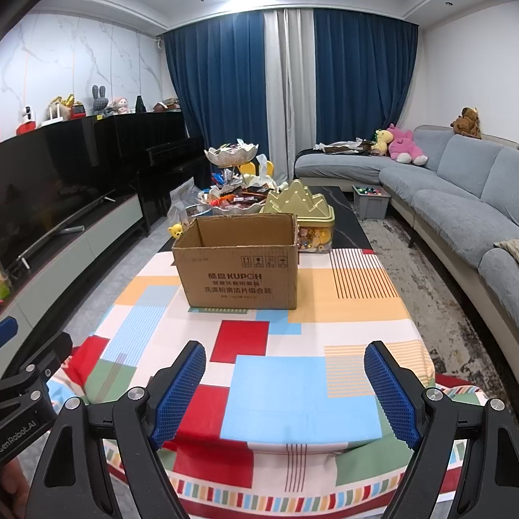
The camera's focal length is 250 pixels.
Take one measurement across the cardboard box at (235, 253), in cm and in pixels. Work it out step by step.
Real span ~ 20.6 cm
Edge pixels: (235, 215), (235, 308)
Span in pixels = 308 - 215 = 93 px
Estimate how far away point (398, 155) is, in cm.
201.9
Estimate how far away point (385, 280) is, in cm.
56.6
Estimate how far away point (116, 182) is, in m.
1.625
